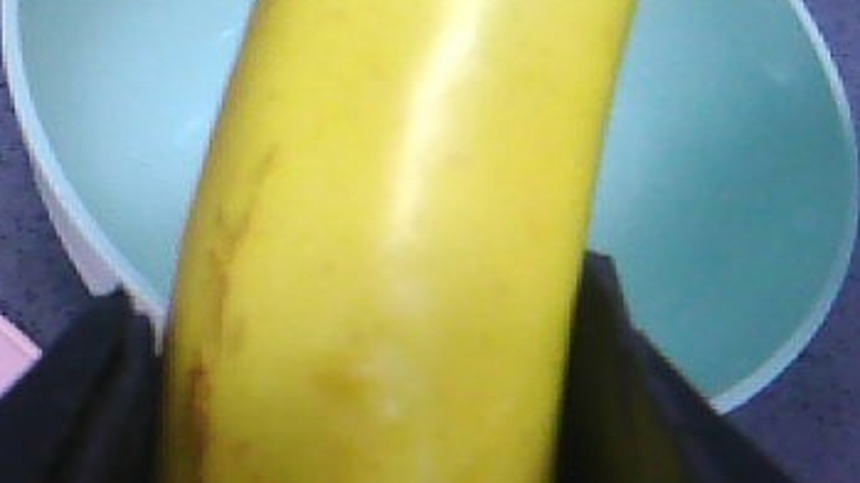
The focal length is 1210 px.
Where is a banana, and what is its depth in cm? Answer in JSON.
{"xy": [385, 242], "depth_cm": 9.9}
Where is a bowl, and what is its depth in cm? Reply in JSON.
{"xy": [725, 223], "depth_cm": 30.4}
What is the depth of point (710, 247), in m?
0.302
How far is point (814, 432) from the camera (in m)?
0.349
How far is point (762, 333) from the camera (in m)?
0.258
